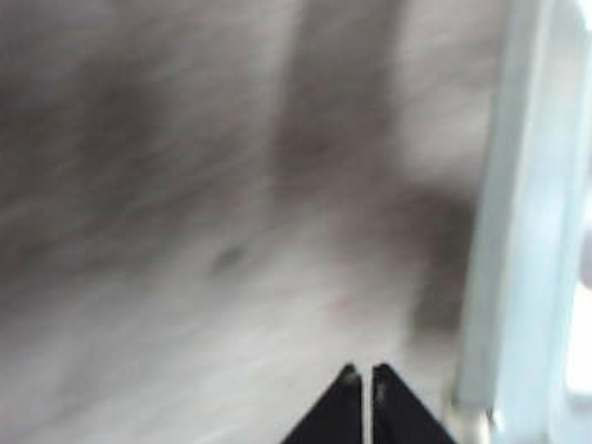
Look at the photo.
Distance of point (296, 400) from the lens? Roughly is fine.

approximately 0.17m

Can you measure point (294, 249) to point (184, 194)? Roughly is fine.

approximately 0.03m

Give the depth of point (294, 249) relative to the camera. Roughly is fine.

approximately 0.16m

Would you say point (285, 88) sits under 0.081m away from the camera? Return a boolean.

false

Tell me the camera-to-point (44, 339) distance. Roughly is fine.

approximately 0.12m

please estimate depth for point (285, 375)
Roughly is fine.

approximately 0.17m

